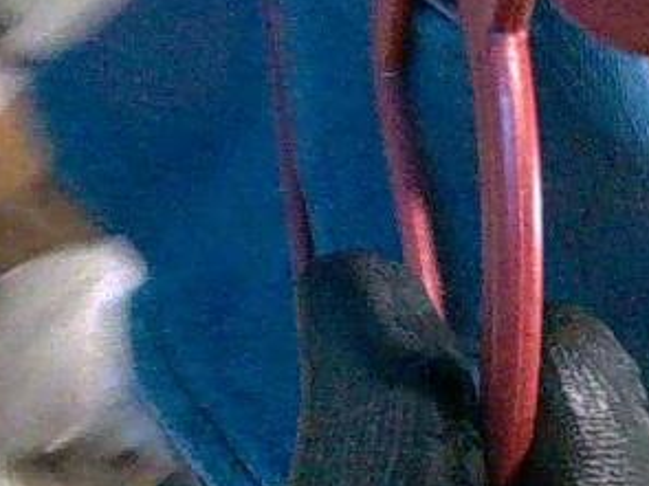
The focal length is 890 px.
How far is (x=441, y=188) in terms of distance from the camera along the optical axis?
0.112 m

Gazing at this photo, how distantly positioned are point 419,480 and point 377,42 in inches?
2.69

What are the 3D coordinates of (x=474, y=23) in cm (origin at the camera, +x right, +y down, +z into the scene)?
(1.3, -1.9, 7.6)

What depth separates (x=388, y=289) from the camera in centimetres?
7.9

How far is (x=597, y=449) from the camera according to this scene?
6.3 centimetres

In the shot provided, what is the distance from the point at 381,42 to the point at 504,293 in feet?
0.168

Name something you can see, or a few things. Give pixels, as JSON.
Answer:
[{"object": "blue garment", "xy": [194, 152]}, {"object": "red hanger", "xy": [511, 108]}]

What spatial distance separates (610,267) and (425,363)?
0.182 ft

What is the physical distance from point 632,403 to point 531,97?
26 mm

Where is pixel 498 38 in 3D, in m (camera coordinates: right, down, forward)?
(0.015, -0.017, 0.074)

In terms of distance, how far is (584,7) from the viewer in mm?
62

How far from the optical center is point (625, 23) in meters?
0.061

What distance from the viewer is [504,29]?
74 millimetres

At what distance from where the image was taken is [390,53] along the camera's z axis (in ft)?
0.366

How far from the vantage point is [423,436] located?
6.2 cm
